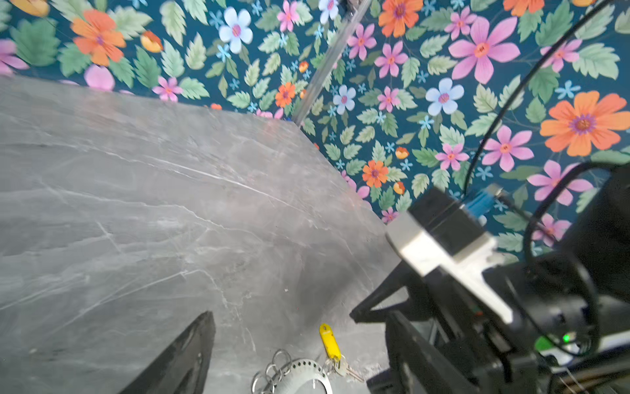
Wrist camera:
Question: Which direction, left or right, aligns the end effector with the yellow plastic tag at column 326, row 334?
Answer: The yellow plastic tag at column 326, row 334 is positioned to the gripper's right.

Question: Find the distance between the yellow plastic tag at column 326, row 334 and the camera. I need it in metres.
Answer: Relative to the camera, the yellow plastic tag at column 326, row 334 sits at a depth of 0.33m.

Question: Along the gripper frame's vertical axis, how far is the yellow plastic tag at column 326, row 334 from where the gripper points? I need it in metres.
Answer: The up/down move of the end effector in its own frame that lines it up with the yellow plastic tag at column 326, row 334 is 0.23m down.

